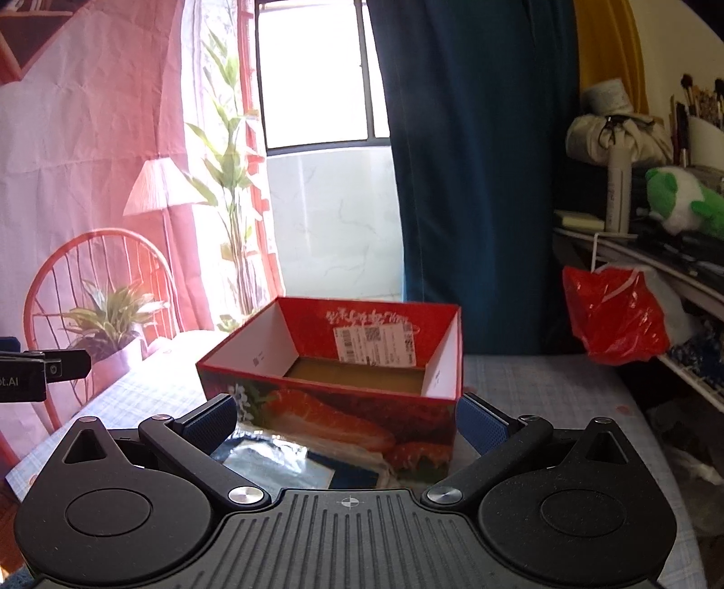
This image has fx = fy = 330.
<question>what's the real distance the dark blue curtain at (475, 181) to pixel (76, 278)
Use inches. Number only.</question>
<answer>28.8</answer>
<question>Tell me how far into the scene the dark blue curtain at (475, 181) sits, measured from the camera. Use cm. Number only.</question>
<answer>48.7</answer>
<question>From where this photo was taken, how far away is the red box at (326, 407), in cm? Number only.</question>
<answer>33.8</answer>
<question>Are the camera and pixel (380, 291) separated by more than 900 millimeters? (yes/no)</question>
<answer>Yes</answer>
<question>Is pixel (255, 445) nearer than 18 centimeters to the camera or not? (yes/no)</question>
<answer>No</answer>
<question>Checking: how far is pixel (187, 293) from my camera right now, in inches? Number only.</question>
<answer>31.5</answer>
